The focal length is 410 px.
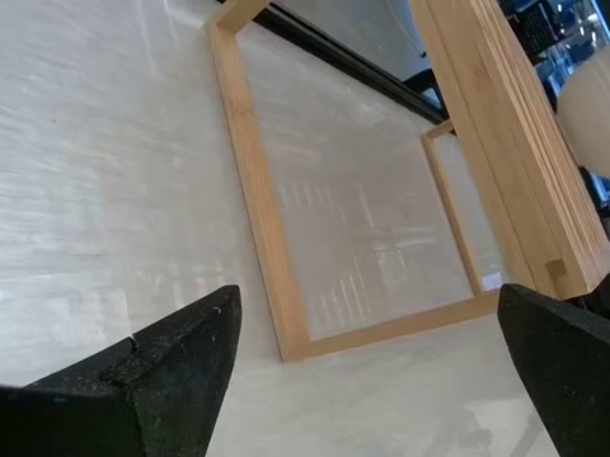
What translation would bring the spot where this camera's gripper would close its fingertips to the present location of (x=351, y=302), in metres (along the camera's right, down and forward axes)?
(0.020, 0.041, 0.228)

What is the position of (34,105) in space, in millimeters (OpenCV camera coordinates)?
(-128, -58, 205)

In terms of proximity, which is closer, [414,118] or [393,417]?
[393,417]

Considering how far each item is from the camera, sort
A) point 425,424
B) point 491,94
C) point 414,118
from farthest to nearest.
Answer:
point 414,118, point 425,424, point 491,94

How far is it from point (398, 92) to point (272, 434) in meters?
0.48

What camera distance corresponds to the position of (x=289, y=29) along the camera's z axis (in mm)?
403

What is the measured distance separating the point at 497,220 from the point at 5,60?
239 mm

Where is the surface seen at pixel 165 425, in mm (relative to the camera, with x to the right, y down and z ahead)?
(-23, 33, 70)

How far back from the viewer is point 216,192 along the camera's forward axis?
0.27m

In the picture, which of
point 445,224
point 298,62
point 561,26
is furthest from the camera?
point 561,26

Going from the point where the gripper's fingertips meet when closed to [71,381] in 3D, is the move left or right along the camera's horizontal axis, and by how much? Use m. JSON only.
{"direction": "left", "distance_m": 0.052}

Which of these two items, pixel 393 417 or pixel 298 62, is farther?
pixel 298 62

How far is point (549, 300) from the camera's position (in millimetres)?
90

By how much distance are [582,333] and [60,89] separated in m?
0.24

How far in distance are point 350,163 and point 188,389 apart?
0.36 meters

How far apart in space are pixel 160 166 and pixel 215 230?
0.159 ft

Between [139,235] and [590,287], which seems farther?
[139,235]

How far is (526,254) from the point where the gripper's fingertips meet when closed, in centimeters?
9.8

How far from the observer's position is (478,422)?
0.43m

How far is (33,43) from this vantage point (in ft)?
0.71

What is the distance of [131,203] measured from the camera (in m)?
0.22

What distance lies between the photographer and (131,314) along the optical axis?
0.20 meters

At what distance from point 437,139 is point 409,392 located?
43.8 cm

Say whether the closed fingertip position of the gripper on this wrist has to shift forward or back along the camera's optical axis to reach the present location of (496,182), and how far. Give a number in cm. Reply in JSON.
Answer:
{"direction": "forward", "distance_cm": 6.9}

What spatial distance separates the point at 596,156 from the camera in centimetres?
40.8

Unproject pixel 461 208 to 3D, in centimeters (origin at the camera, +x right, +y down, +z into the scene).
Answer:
(24.3, -3.1, 62.1)

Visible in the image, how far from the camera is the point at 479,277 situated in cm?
57.2
